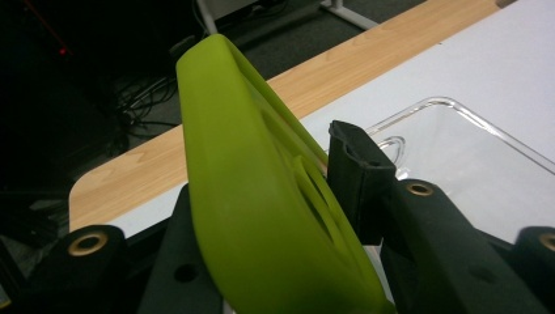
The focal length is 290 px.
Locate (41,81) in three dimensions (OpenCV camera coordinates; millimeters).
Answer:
(-831, -266, 992)

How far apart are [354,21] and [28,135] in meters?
1.574

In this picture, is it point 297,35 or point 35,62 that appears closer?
point 35,62

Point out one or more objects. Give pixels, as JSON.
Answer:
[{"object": "green case", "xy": [262, 196]}]

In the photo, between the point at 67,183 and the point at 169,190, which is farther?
the point at 67,183

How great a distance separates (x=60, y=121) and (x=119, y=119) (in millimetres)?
309

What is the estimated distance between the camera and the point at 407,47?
32.6 cm

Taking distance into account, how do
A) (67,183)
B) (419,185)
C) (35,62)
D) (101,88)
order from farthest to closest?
(101,88) > (67,183) > (35,62) > (419,185)

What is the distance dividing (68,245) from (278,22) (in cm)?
190.0

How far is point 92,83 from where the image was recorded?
143.6 cm

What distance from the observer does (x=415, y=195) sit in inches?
2.97

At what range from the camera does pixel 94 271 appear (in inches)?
2.22

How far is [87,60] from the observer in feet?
4.861

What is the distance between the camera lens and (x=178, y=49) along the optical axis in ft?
5.908

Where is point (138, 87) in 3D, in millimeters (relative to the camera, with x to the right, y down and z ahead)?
(-824, -417, 1674)

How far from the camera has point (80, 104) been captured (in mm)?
1114

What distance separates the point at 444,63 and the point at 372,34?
0.117 meters

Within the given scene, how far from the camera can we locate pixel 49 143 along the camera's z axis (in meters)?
1.106
